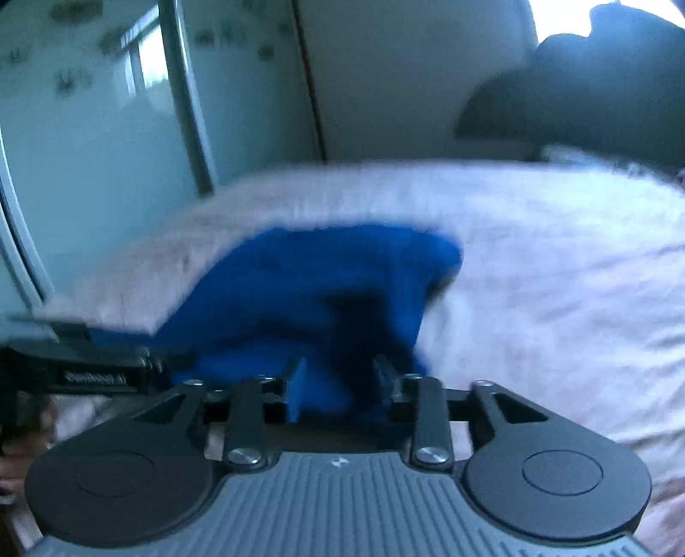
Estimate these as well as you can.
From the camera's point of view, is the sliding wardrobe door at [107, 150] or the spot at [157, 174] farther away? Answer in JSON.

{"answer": "spot at [157, 174]"}

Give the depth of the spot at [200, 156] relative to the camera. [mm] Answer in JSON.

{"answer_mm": 1004}

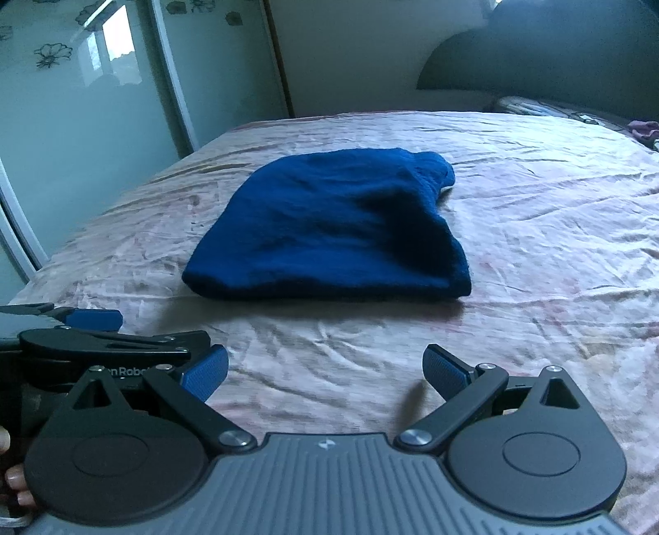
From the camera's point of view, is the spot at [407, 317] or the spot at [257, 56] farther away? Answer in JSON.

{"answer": "spot at [257, 56]"}

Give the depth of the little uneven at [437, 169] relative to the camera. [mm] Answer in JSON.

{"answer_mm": 250}

